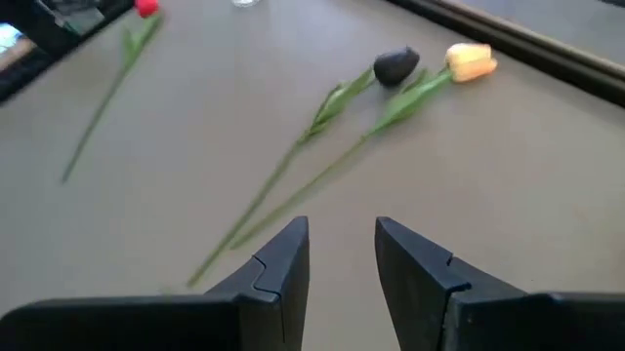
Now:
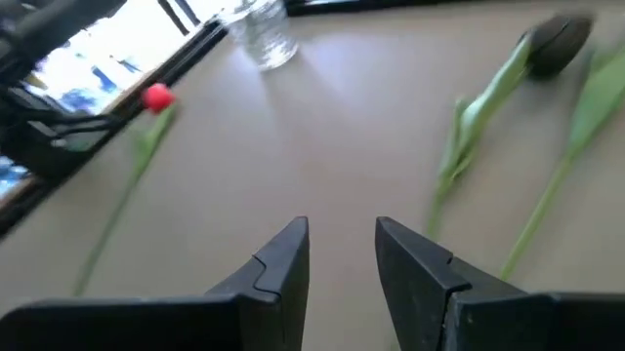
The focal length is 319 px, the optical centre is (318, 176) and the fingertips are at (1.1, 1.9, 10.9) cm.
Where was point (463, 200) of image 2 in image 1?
[308, 151]
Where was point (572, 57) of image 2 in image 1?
[404, 77]
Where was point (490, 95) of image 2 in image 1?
[348, 88]
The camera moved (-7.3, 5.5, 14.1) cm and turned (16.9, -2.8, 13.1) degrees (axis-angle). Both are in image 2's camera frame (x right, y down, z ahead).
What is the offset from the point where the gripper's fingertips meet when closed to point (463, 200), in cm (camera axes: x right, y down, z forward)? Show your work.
Same point in image 1: (308, 151)
Lens distortion: small
Without the rotation = (308, 151) rotated by (-16.9, 2.8, -13.1) degrees = (329, 247)
Disparity in x = 329 - 463 = -134 px
Pixels from centre = 329 - 318 = 11 px
Depth = (focal length × move right - pixels from centre × move ahead) / disparity = (319 × (-7.3) - 11 × 14.1) / (-134) = (-2328.7 - 155.1) / (-134) = -2483.8 / (-134) = 18.5 cm
Right of the camera = (x - centre x) × depth / focal length = (463 - 318) × 18.5 / 319 = 8.4 cm
Down from the camera = (y - centre y) × depth / focal length = (200 - 176) × 18.5 / 319 = 1.4 cm
From the fingertips = (right, down, depth) - fingertips = (8.4, 1.4, 18.5) - (1.1, 1.9, 10.9) = (7.3, -0.5, 7.6) cm
Between the fingers? no
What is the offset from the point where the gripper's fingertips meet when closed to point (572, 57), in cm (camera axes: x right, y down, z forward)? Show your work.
Same point in image 1: (404, 77)
Lens distortion: small
Without the rotation = (404, 77) rotated by (-16.9, 2.8, -13.1) degrees = (402, 155)
Disparity in x = 402 - 572 = -170 px
Pixels from centre = 402 - 318 = 84 px
Depth = (focal length × move right - pixels from centre × move ahead) / disparity = (319 × (-7.3) - 84 × 14.1) / (-170) = (-2328.7 - 1184.4) / (-170) = -3513.1 / (-170) = 20.7 cm
Right of the camera ≈ 16.7 cm
Down from the camera ≈ -7.8 cm
From the fingertips = (right, down, depth) - fingertips = (16.7, -7.8, 20.7) - (1.1, 1.9, 10.9) = (15.6, -9.7, 9.8) cm
Between the fingers? no
